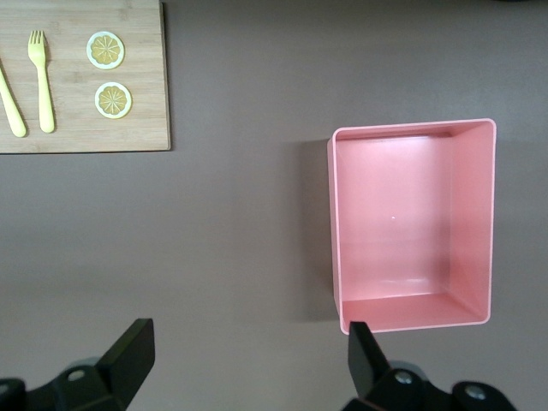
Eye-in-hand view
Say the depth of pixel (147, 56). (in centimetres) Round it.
Roughly 54 centimetres
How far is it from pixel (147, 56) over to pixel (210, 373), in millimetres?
Roughly 584 millimetres
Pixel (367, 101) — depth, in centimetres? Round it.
Roughly 57 centimetres
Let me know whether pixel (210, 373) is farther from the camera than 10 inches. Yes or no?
Yes
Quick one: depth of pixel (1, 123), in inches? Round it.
Roughly 21 inches
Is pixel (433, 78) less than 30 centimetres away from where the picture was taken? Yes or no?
No
